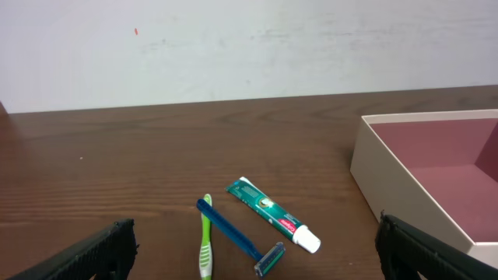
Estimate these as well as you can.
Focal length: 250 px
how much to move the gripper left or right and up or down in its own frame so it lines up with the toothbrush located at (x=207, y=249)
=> 4 centimeters left / 14 centimeters down
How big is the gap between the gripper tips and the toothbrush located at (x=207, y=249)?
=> about 18 centimeters
